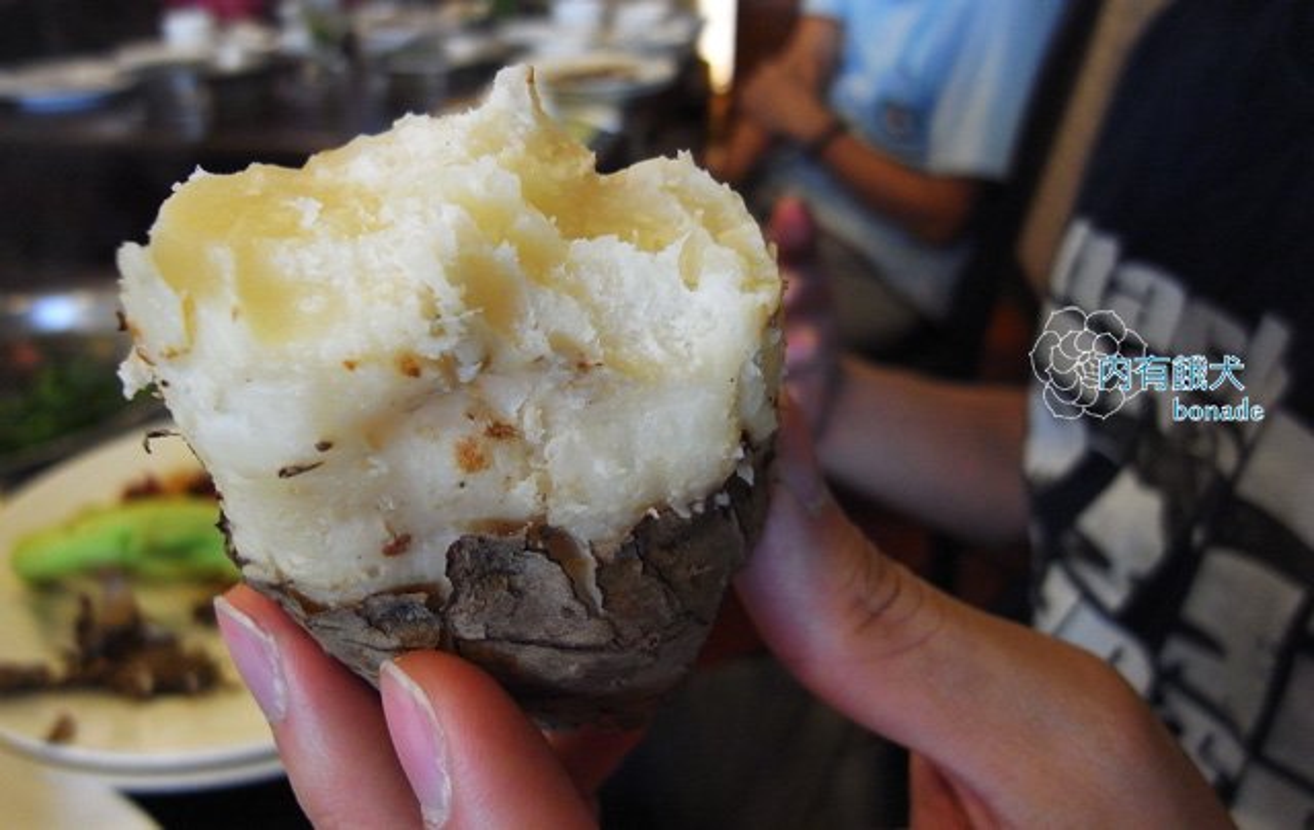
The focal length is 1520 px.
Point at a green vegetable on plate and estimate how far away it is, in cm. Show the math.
Position in the image: (132, 543)
Opposite edges: (13, 551), (222, 537)
Apparent size = sqrt((222 - 13)^2 + (551 - 537)^2) = 209 px
Physical size: about 5.5 cm
Depth = focal length * physical size / apparent size = 1520 * 5.5 / 209 = 40.0 cm
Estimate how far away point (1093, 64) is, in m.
0.567
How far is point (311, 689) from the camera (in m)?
0.243
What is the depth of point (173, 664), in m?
0.351
